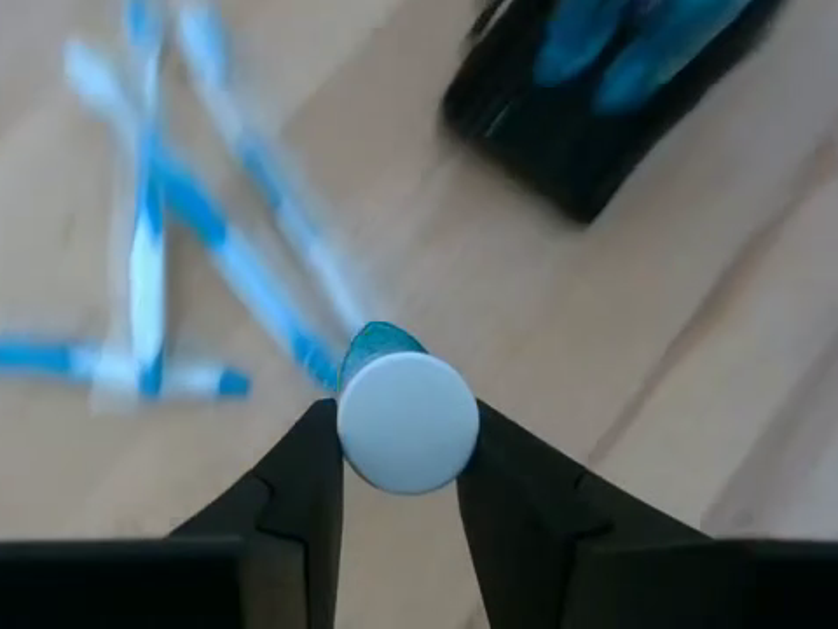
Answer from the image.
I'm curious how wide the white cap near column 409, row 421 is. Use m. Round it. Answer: That'd be about 0.02 meters.
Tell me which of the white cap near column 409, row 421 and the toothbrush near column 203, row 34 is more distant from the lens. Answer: The toothbrush, by depth.
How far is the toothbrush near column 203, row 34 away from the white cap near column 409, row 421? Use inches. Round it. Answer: My estimate is 9 inches.
